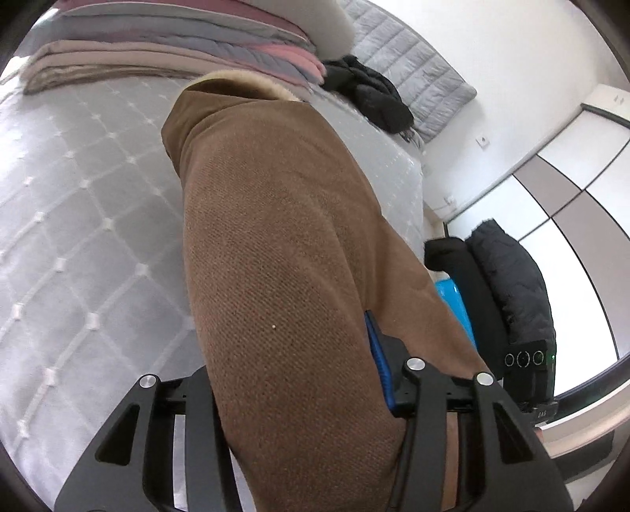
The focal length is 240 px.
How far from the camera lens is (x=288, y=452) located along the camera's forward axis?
51 mm

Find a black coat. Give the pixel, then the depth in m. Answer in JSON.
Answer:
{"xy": [508, 284], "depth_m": 0.370}

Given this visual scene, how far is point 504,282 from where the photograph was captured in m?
0.376

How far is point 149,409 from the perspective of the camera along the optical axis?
51mm

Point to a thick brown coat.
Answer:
[276,217]

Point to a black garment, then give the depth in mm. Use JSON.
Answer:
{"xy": [370, 95], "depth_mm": 935}

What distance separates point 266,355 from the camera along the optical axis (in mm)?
64

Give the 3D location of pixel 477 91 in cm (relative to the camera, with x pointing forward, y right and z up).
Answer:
(116.2, 120.0, 121.9)

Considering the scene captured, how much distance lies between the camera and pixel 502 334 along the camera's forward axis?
35.1 cm

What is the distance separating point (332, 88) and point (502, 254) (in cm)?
99.1

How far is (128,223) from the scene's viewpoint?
0.669 ft

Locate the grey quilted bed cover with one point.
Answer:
(79,236)

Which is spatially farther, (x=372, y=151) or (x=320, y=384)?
(x=372, y=151)

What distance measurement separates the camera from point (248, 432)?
0.177 feet

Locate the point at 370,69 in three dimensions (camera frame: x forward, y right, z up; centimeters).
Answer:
(104.2, 31.9, 106.7)

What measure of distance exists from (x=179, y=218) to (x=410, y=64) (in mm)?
1773

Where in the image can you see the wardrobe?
(571, 197)

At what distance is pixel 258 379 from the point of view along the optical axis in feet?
0.200

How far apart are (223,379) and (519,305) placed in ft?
1.671

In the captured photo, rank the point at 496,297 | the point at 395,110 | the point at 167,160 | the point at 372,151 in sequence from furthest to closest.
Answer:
the point at 395,110 → the point at 372,151 → the point at 496,297 → the point at 167,160

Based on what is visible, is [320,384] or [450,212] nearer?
[320,384]

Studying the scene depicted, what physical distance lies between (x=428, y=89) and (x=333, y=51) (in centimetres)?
110.4
